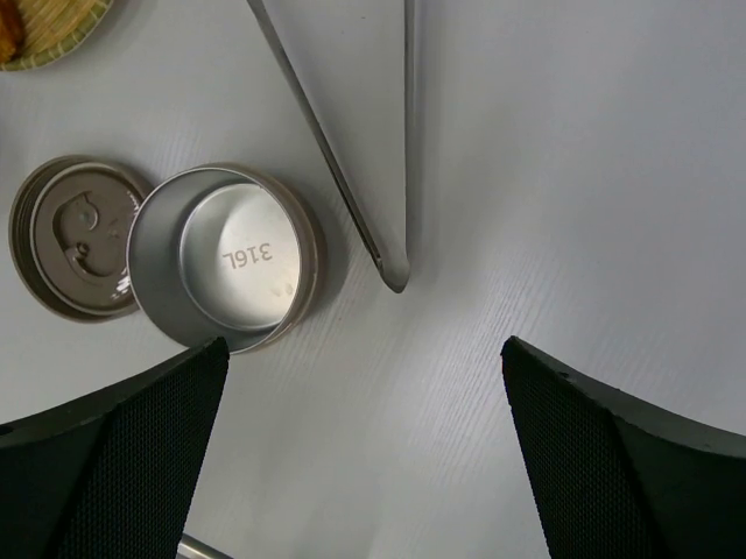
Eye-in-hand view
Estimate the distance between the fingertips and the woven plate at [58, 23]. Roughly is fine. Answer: 32 cm
